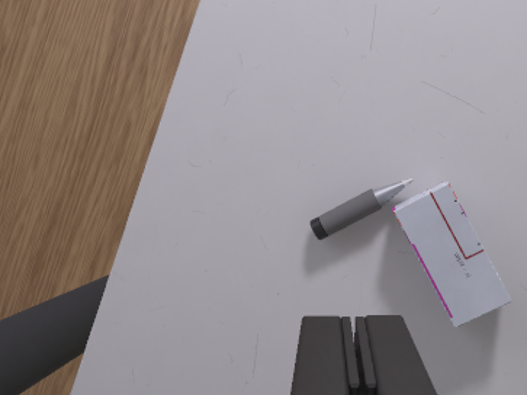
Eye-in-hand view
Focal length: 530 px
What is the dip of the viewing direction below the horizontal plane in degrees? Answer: 77
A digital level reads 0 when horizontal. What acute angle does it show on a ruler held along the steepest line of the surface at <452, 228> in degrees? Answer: 0
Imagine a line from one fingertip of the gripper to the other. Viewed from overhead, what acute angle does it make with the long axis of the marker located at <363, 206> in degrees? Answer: 28
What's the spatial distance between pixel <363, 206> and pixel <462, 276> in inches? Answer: 4
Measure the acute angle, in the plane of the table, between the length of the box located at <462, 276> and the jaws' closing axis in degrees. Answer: 62
